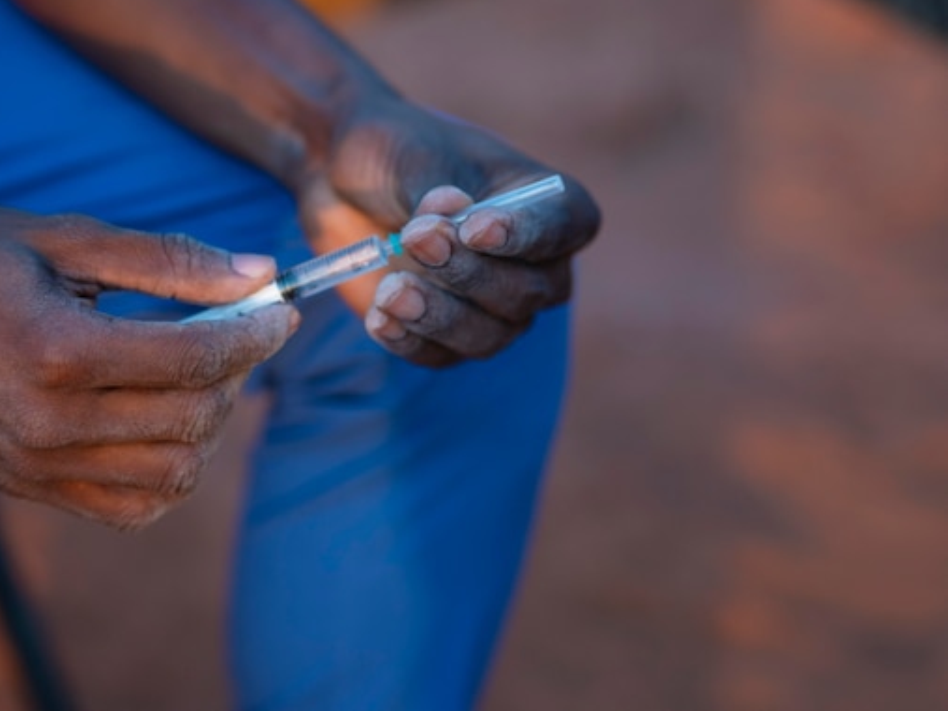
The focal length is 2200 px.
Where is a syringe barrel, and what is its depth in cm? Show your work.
Location: (335, 268)
Edge pixels: (281, 289), (397, 244)
Size in pixels = sqrt((397 - 281)^2 + (289 - 244)^2) = 124 px
Actual size: about 4.1 cm
Distance from the camera = focal length * actual size / size in pixels = 2200 * 4.1 / 124 = 72.7 cm
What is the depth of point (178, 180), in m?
0.816
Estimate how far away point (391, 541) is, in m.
0.778
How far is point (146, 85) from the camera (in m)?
0.843
